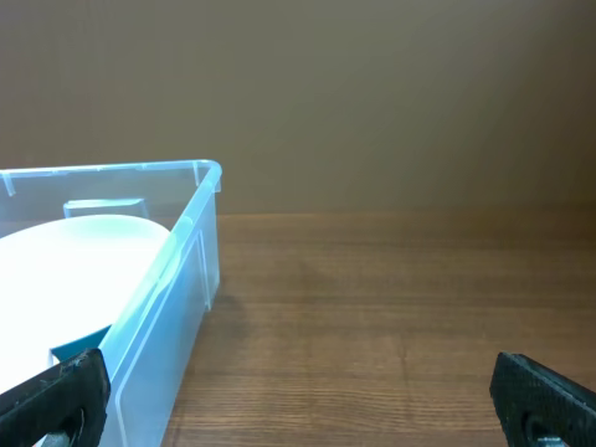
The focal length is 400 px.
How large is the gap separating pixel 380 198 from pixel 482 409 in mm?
373

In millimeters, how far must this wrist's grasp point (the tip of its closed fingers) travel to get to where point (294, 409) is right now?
239

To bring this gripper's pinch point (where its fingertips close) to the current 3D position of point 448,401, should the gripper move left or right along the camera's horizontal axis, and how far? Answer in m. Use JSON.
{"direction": "right", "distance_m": 0.113}

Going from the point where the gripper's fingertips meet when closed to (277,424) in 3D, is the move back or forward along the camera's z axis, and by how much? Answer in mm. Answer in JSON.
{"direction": "forward", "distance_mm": 203}

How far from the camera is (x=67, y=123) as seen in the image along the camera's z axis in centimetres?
59.3

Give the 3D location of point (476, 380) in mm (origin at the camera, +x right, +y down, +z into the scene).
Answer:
(145, 128, 321)

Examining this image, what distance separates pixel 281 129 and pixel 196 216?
290 mm

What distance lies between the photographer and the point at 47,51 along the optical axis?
0.544 m

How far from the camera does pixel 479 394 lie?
309 mm

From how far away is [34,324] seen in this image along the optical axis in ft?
1.199

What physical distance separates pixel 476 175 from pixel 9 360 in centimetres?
59.6

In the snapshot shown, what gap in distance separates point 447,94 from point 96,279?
491mm

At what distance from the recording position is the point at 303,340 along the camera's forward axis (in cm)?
37.6

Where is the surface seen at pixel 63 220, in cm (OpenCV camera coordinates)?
(-24.5, -0.3, 42.9)

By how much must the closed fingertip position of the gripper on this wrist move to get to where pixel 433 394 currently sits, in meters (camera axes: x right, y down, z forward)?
(0.104, 0.099, 0.217)

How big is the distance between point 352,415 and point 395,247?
26.5 centimetres

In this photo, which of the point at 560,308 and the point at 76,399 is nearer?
the point at 76,399

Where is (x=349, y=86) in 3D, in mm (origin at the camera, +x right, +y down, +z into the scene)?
(71, -187, 547)

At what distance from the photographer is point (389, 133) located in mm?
576

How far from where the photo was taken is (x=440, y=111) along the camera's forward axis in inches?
21.95

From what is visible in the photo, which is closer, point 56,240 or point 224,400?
point 224,400

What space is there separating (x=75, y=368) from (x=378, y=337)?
0.325m

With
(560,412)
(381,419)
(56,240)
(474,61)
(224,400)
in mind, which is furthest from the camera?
(474,61)

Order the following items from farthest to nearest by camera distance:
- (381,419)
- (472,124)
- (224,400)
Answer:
1. (472,124)
2. (224,400)
3. (381,419)

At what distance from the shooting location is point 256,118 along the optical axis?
57.5 cm

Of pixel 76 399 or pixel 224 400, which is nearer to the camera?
pixel 76 399

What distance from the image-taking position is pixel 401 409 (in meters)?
0.302
